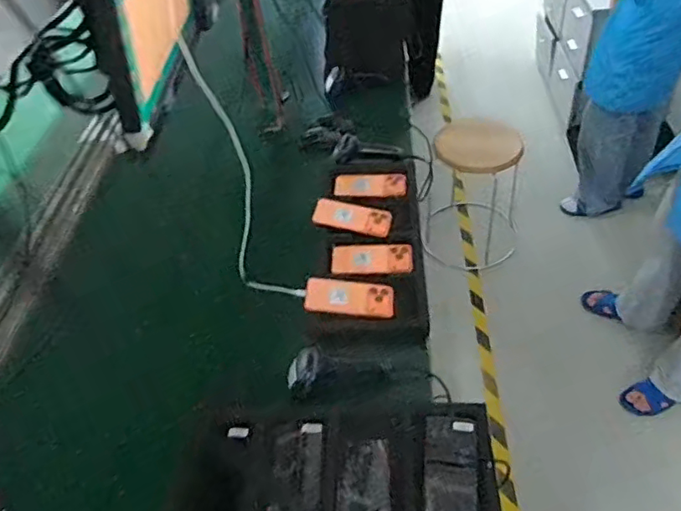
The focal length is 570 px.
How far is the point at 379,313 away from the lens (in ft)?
3.483

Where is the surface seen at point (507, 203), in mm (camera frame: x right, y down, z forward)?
(649, -201, 2162)

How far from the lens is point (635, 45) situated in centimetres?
181.1

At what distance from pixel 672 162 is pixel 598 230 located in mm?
914

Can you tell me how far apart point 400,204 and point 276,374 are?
1.600 feet

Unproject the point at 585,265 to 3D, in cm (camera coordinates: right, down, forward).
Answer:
(93.6, 3.7, 210.2)

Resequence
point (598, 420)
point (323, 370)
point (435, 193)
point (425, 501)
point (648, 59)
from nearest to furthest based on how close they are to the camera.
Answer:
point (425, 501), point (323, 370), point (598, 420), point (648, 59), point (435, 193)

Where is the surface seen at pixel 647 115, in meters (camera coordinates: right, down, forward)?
(1.093, -0.498, 1.955)

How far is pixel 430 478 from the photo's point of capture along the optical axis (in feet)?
2.702

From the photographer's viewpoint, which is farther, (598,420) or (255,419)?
(598,420)

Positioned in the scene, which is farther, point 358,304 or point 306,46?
point 306,46

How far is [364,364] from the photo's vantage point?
0.950 meters

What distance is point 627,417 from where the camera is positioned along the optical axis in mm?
1548

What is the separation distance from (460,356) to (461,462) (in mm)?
989

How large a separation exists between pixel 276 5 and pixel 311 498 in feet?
3.906

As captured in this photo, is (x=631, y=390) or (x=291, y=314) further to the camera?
(x=631, y=390)

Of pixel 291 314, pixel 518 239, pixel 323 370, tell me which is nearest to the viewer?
pixel 323 370

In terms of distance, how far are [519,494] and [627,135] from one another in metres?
1.318

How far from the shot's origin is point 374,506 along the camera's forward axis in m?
0.795

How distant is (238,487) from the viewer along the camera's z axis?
86.1 centimetres

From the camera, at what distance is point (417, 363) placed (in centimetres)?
97.5

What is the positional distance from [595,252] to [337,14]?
128.6 cm

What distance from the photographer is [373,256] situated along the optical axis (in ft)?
3.865
